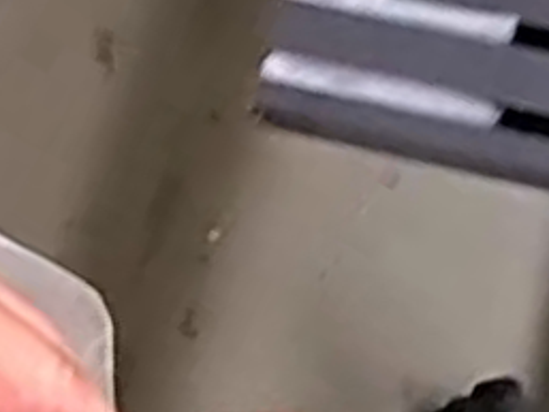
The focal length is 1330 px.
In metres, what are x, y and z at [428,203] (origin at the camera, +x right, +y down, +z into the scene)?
(0.177, -0.004, 1.579)

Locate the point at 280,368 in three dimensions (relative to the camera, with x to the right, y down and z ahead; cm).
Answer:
(0.6, 19.0, 158.9)

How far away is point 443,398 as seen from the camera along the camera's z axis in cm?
154.7

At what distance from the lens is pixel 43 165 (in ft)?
5.202

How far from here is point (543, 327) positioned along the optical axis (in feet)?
5.266

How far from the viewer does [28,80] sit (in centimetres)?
159.1

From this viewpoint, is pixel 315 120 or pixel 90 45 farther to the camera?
pixel 90 45

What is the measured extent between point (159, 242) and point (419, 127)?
898 millimetres

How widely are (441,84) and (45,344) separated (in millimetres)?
399

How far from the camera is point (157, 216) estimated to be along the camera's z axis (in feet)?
5.163

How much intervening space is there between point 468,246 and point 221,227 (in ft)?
0.932

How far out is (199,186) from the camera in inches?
61.74

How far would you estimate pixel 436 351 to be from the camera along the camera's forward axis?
155.2cm

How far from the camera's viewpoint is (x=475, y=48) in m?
0.699

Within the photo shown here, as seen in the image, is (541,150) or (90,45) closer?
(541,150)

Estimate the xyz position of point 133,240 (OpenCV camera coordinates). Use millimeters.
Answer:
(-167, 41, 1567)

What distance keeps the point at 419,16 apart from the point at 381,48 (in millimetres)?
27

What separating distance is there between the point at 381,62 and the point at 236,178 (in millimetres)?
894

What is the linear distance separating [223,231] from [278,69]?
35.64 inches

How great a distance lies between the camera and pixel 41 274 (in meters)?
0.390
